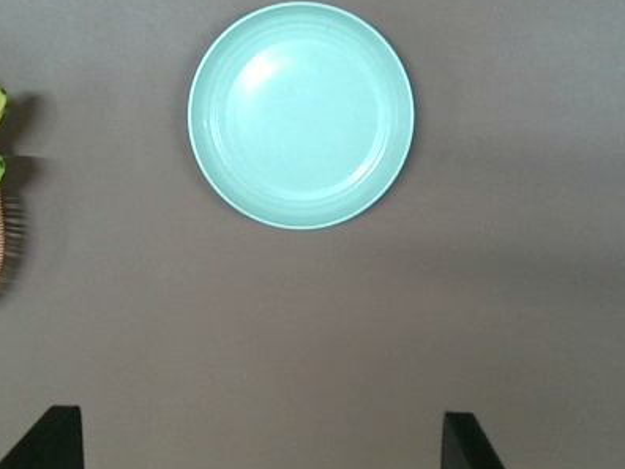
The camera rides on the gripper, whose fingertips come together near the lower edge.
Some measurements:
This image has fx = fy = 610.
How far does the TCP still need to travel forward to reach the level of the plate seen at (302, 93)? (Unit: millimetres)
402
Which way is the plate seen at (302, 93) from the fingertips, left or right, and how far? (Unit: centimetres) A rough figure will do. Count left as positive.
-1
